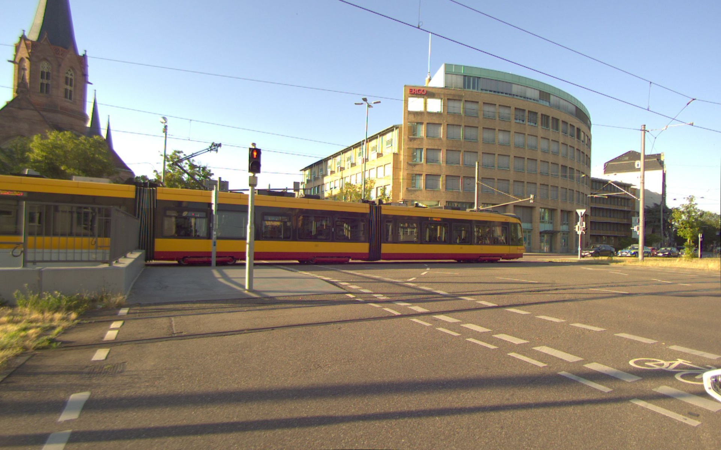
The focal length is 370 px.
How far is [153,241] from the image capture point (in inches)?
616

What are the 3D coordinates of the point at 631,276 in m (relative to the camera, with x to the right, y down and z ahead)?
(10.26, 1.81, 14.17)

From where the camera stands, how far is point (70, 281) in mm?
6848

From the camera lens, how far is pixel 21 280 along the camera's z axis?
652cm

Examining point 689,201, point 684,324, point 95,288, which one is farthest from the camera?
point 689,201

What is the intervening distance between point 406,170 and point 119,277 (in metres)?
46.6

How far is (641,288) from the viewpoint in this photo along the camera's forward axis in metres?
10.8

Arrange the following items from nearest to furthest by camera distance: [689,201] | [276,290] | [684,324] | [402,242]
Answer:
[684,324] → [276,290] → [402,242] → [689,201]

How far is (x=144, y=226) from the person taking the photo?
1538 centimetres

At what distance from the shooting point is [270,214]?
1790 centimetres

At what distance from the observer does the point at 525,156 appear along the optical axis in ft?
185

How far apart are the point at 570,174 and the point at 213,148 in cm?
6267

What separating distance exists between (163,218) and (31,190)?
14.5ft

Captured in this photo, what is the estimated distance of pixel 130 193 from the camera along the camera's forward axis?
15174 millimetres

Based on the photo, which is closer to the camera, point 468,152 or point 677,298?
point 677,298

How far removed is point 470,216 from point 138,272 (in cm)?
1919

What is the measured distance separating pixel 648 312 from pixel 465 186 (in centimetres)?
4705

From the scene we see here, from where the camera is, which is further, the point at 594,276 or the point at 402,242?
the point at 402,242

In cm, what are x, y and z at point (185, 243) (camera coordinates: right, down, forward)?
(-774, 66, 1610)

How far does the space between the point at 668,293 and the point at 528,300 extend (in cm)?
478

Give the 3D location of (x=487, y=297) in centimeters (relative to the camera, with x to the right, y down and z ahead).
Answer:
(291, 156, 863)

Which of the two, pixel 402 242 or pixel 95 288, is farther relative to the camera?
pixel 402 242

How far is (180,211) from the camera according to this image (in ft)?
52.9
